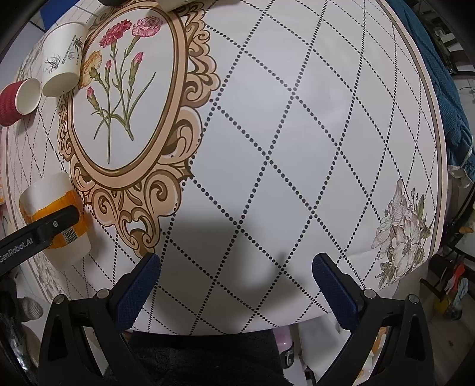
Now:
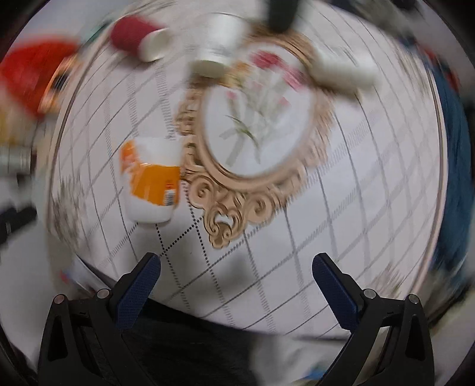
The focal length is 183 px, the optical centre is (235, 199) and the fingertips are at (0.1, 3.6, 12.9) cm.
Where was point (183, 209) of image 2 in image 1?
[101, 232]
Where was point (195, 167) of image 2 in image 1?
[87, 185]
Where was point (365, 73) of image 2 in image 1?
out of view
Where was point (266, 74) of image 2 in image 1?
[117, 46]
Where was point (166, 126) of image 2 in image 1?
[58, 159]
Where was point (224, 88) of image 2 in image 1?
[83, 89]
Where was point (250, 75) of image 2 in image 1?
[102, 59]
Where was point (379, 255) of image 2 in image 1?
[378, 176]
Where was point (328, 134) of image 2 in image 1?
[206, 51]
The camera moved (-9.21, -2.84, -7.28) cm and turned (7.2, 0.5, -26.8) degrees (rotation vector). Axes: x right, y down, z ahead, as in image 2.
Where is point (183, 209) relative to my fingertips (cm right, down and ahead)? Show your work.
In image 1: (101, 232)
Lens distortion: too large to triangulate
Depth: about 23.3 cm
Right of the camera: about -6.9 cm
Down from the camera: about 1.3 cm
Offset = (right, down, depth) - fingertips = (-6.9, 1.3, 23.3) - (0.1, 3.6, 12.9) = (-7.0, -2.3, 10.4) cm
Between the fingers? no
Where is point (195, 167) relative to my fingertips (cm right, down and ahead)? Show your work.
In image 1: (87, 185)
Lens distortion: too large to triangulate
Depth: about 23.0 cm
Right of the camera: about -5.2 cm
Down from the camera: about -4.1 cm
Offset = (right, down, depth) - fingertips = (-5.2, -4.1, 23.0) - (0.1, 3.6, 12.9) = (-5.3, -7.7, 10.1) cm
Between the fingers? no
